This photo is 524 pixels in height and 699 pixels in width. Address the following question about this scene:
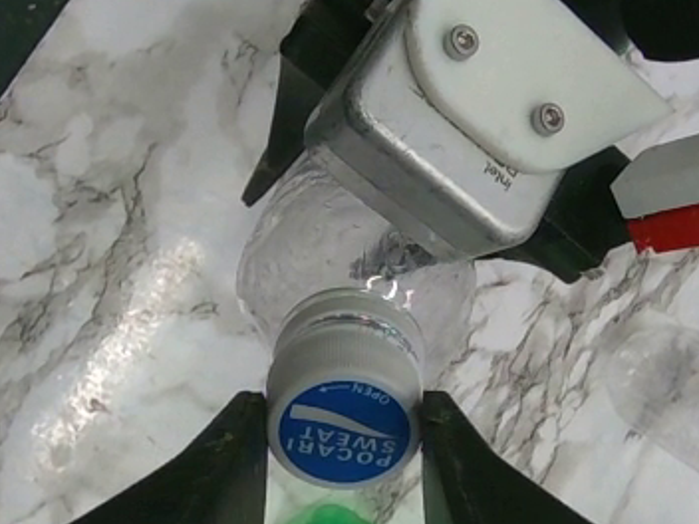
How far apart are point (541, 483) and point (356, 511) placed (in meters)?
0.113

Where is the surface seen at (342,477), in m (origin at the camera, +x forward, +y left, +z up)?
(0.147, 0.001, -0.041)

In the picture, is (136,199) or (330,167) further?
(136,199)

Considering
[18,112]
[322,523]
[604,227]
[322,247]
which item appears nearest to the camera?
[604,227]

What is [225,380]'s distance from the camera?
1.267ft

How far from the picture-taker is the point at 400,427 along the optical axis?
0.144 metres

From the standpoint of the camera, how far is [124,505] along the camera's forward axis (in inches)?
3.62

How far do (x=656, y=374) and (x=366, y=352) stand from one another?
0.327 m

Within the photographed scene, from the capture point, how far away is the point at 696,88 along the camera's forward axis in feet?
1.360

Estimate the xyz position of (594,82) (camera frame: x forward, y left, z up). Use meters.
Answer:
(0.139, -0.044, 0.032)

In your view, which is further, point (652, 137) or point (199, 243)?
point (652, 137)

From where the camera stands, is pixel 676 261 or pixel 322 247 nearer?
pixel 322 247

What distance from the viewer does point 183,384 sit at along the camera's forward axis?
0.381 metres

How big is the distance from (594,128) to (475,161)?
0.024m

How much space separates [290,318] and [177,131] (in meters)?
0.213

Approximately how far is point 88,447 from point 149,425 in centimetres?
3.1

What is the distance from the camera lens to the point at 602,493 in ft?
1.516

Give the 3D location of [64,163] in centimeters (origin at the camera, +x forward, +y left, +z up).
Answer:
(34.6, 12.4, 4.2)

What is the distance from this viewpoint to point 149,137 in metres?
0.352

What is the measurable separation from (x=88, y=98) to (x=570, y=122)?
25.9 centimetres

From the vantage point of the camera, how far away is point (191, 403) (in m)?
0.385

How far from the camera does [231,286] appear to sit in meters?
0.376

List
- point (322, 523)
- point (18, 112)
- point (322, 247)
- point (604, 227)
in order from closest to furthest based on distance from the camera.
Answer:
point (604, 227), point (322, 247), point (18, 112), point (322, 523)
